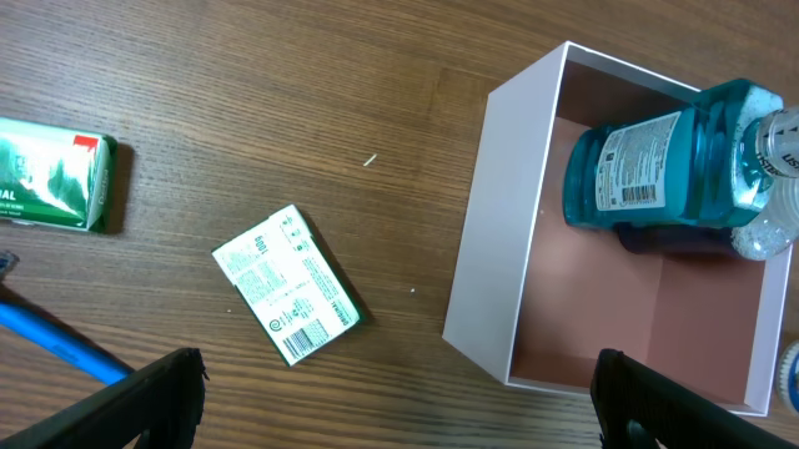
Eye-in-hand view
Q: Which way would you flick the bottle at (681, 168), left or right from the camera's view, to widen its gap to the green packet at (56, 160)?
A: Right
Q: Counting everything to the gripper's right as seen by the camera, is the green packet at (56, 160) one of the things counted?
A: No
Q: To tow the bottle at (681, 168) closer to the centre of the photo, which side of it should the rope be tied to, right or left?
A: Left
